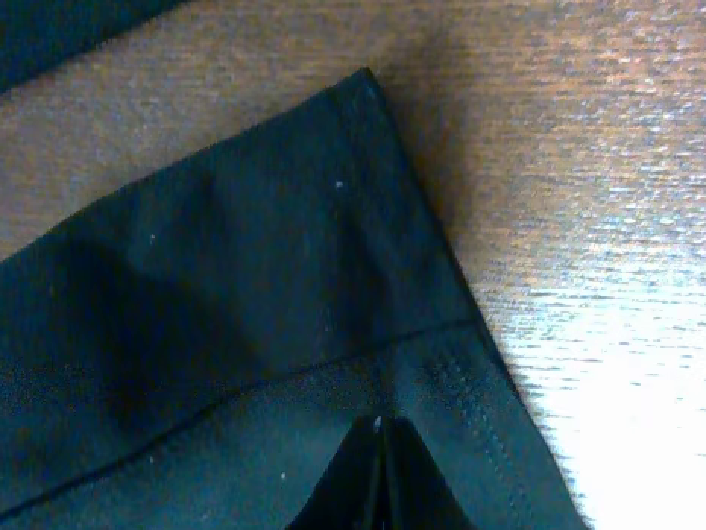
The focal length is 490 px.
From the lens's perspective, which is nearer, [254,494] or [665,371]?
[665,371]

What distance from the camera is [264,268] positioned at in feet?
0.343

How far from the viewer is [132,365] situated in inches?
4.69

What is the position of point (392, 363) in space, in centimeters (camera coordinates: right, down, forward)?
(0.9, 2.1, 10.5)

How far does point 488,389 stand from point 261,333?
0.050 meters

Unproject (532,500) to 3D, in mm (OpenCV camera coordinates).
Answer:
(39, 52, 106)

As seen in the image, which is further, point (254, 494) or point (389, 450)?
point (254, 494)

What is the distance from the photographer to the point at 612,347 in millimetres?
94

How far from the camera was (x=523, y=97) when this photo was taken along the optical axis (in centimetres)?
8.6

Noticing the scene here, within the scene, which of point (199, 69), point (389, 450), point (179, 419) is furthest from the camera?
point (179, 419)

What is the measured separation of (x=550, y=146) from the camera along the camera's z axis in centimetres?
8.7

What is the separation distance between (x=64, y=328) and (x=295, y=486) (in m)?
0.066

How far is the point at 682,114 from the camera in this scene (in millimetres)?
81

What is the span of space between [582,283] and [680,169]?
0.086 feet

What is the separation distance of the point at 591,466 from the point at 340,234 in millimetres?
72

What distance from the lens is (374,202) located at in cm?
9.6

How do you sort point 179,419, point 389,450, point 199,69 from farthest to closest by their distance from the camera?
point 179,419
point 199,69
point 389,450

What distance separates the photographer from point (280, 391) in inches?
4.41

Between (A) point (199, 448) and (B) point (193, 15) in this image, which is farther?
(A) point (199, 448)

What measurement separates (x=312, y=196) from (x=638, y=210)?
0.061m

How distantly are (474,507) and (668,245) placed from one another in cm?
7.0

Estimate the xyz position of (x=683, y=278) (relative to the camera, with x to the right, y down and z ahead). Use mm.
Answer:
(62, 3, 88)

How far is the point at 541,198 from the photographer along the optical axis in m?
0.090
